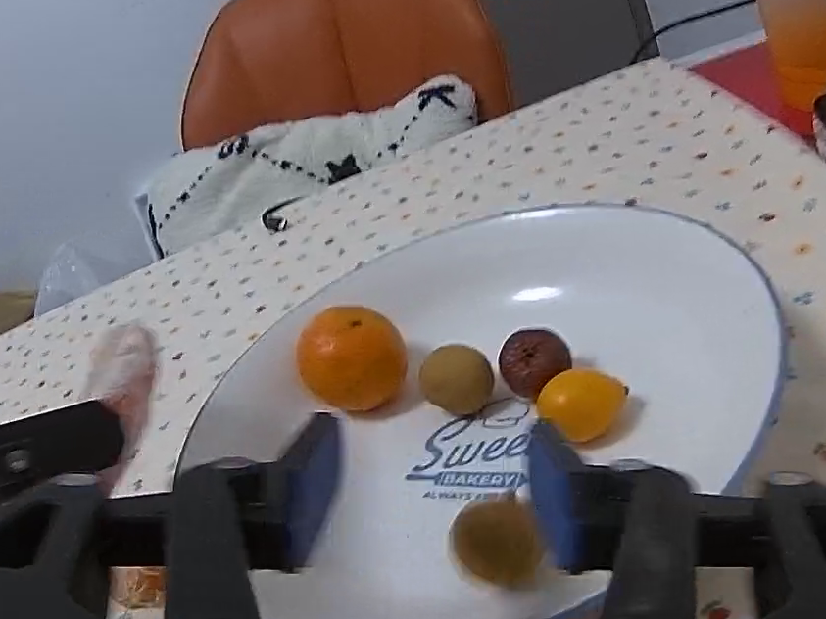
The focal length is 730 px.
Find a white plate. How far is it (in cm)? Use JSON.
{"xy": [652, 296], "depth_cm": 25.8}
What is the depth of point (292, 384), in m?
0.289
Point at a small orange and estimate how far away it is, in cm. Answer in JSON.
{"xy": [352, 358], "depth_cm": 26.9}
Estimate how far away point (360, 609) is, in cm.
19.4
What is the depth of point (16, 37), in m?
1.555
